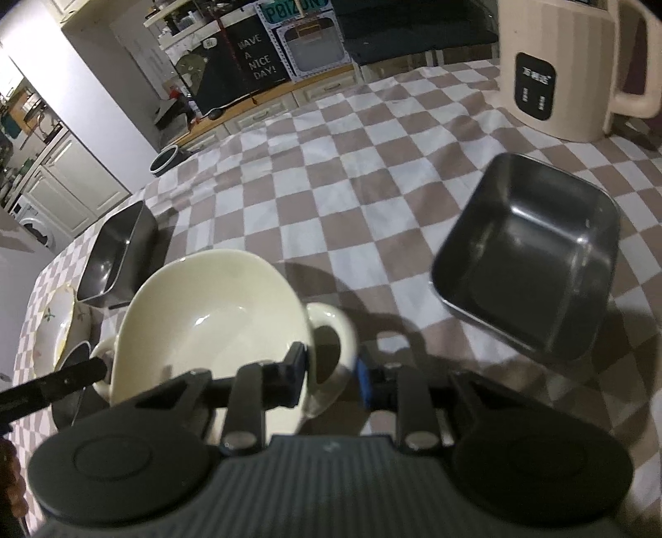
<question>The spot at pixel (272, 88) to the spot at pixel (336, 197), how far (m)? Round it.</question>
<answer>1.82 meters</answer>
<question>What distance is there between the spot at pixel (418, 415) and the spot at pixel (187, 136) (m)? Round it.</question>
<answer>2.19 meters</answer>
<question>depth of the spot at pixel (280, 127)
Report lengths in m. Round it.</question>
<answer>0.38 meters</answer>
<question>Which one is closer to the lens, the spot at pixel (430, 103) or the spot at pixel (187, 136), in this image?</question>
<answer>the spot at pixel (430, 103)</answer>
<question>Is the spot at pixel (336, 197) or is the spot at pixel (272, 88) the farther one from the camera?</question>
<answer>the spot at pixel (272, 88)</answer>
